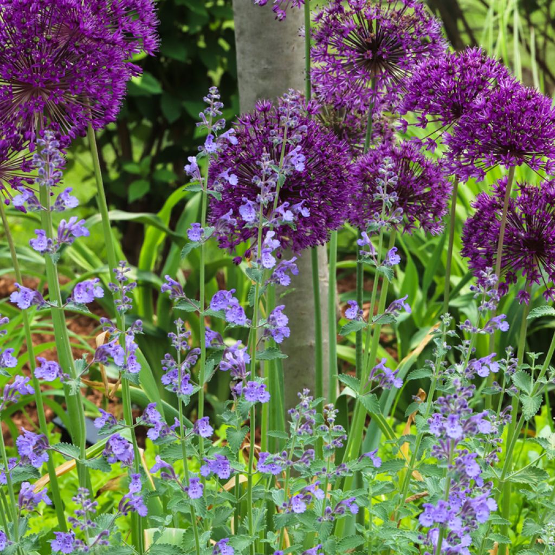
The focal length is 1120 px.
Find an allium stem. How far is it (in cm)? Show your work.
Pixel: (359, 407)
Edges: (337, 536), (394, 230)
Size in pixels = sqrt((394 - 337)**2 + (536 - 230)**2) = 311 px
Real size ~ 22.6 cm
Distance from the camera = focal length * real size / size in pixels = 1120 * 22.6 / 311 = 81.4 cm
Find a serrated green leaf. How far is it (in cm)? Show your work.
Pixel: (529, 476)
Edges: (507, 478), (548, 475)
Size in pixels = sqrt((548 - 507)**2 + (478 - 475)**2) = 41 px
Real size ~ 3.0 cm
Distance from the camera = focal length * real size / size in pixels = 1120 * 3.0 / 41 = 82.0 cm
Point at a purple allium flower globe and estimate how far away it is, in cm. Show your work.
Pixel: (296, 187)
Edges: (256, 105), (314, 246)
Size in pixels = sqrt((314 - 256)**2 + (246 - 105)**2) = 152 px
Real size ~ 11.2 cm
Distance from the camera = focal length * real size / size in pixels = 1120 * 11.2 / 152 = 82.5 cm
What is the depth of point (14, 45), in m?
0.738
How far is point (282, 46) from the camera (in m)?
1.015
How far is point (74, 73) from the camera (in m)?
0.746
